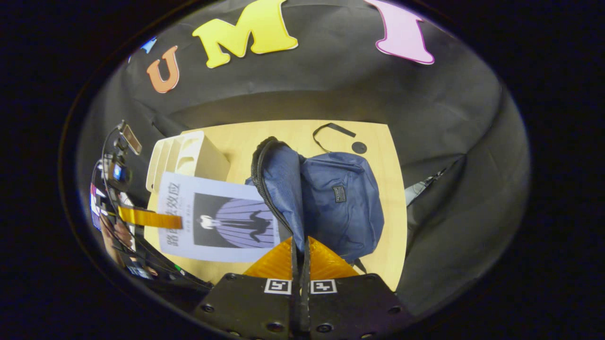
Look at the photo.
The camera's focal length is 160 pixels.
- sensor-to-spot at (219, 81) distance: 412 millimeters
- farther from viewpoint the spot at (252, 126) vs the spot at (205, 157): The spot at (252, 126)
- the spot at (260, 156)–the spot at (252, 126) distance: 560 millimeters
